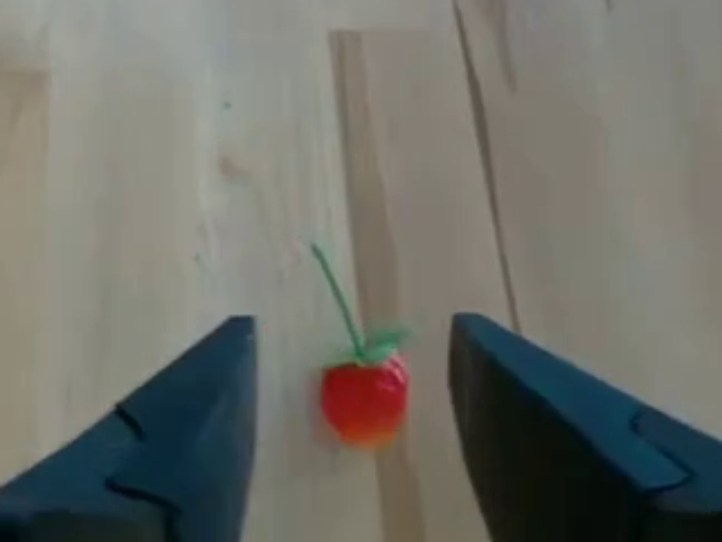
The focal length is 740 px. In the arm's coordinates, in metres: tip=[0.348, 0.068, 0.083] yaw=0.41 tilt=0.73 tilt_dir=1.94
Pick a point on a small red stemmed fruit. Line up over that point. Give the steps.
Small red stemmed fruit: at (363, 399)
Going straight down, the gripper lands at: (326, 422)
Gap right in the image: about 0.009 m
Gap up in the image: about 0.005 m
Image right, in the arm's axes = (cos(yaw), sin(yaw)) = (cos(0.41), sin(0.41)) = (0.917, 0.399)
Image up, in the arm's axes = (-sin(yaw), cos(yaw)) = (-0.399, 0.917)
Move = gap right * image right + gap up * image up = 0.009 * (0.917, 0.399) + 0.005 * (-0.399, 0.917) = (0.006, 0.008) m
New position = tip + move = (0.348, 0.068) + (0.006, 0.008) = (0.354, 0.076) m
Length of the move = sqrt(0.006^2 + 0.008^2) = 0.010 m
Lined up before the move (within 0.02 m)? 0.010 < 0.02, so yes
